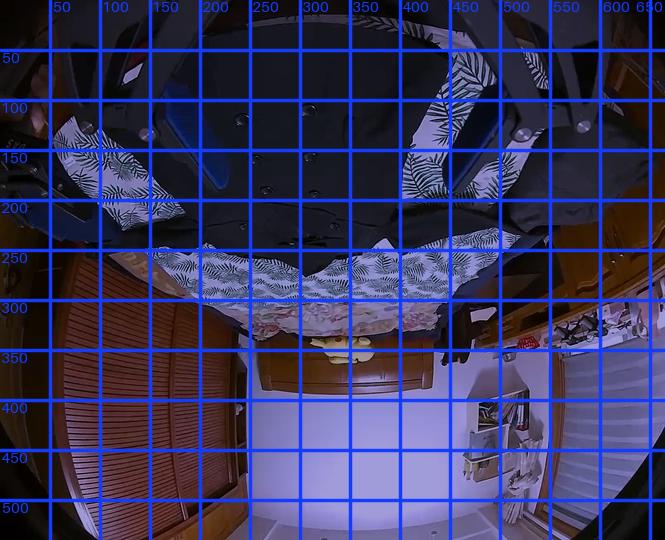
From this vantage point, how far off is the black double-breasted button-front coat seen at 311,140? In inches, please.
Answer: 14.1
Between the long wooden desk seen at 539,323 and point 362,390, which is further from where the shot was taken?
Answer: point 362,390
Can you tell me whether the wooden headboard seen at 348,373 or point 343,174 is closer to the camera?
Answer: point 343,174
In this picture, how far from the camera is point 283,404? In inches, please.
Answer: 77.0
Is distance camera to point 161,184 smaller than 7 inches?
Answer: No.
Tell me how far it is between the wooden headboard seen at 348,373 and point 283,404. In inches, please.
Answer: 25.8
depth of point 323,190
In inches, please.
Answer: 18.8
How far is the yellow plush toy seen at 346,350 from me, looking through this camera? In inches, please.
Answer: 70.8
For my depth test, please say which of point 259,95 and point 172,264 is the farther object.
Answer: point 172,264
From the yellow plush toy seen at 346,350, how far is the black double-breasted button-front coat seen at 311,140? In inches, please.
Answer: 65.5
